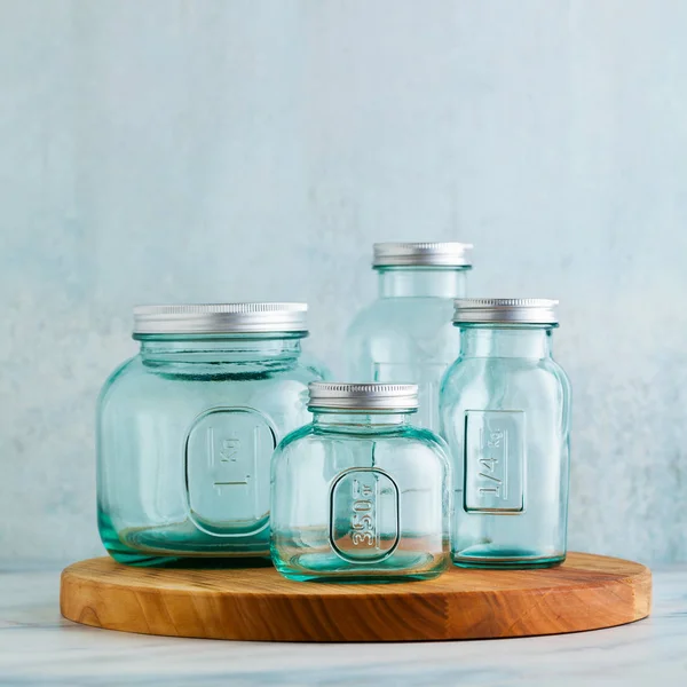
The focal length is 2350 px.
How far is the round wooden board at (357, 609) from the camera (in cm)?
130.8
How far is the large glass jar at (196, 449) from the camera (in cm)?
139.8
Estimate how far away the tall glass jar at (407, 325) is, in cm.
145.4
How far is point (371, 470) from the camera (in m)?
1.33
